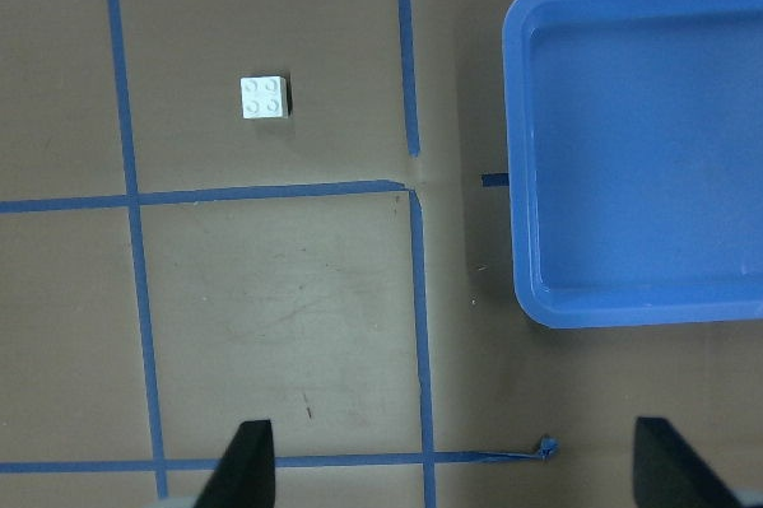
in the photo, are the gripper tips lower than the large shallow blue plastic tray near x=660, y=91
yes

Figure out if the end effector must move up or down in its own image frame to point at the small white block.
up

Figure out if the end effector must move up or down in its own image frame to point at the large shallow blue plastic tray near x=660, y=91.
up

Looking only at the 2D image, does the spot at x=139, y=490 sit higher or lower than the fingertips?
lower

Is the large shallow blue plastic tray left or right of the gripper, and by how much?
right by 18.4 centimeters

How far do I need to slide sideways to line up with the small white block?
left by 13.2 centimeters

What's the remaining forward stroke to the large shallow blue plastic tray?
32.8 centimeters

